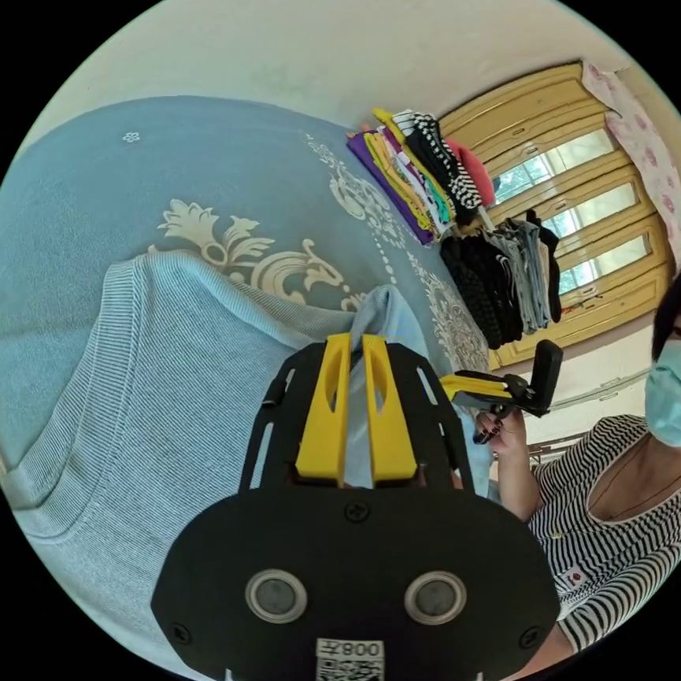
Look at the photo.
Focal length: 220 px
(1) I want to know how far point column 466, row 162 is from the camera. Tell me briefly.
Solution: About 61.8 cm.
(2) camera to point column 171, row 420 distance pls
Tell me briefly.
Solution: Close to 10.5 cm.
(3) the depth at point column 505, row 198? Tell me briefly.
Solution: About 91.3 cm.
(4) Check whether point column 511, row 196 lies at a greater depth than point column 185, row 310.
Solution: yes
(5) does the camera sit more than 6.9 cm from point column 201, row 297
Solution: yes
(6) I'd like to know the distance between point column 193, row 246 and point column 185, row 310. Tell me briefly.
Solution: My estimate is 6.1 cm.
